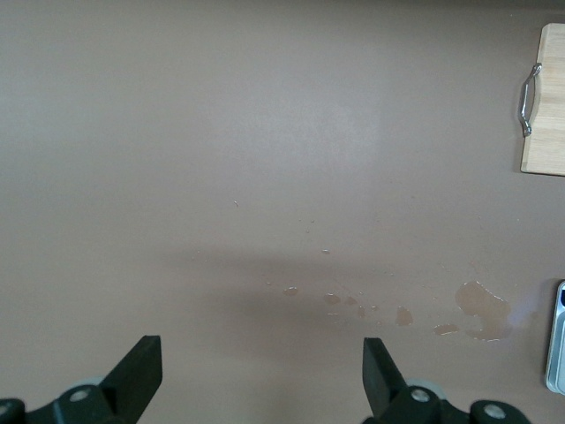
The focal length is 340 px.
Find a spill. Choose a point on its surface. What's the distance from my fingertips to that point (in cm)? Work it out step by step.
Where the fingertips would meet: at (263, 345), depth ≈ 16.4 cm
Spill: at (475, 300), depth ≈ 60.5 cm
Forward = object depth − fingertip depth = 60.5 − 16.4 = 44.1 cm
Right of the fingertips ≈ 34.9 cm
Down from the fingertips ≈ 8.9 cm
Straight-line distance = √(forward² + right² + down²) = √(44.1² + 34.9² + 8.9²) = 56.9 cm
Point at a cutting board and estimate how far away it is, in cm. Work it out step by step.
Pixel: (544, 146)
Edge pixels: (543, 28), (543, 173)
Apparent span = 173 − 28 = 145 px
Physical span ≈ 23.5 cm
Distance from the camera = focal length × physical span ÷ apparent span = 340 × 23.5 ÷ 145 = 55.1 cm
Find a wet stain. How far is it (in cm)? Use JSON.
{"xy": [446, 329], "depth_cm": 61.2}
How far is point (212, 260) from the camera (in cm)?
61.7
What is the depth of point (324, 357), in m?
0.63
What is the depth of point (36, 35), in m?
0.59
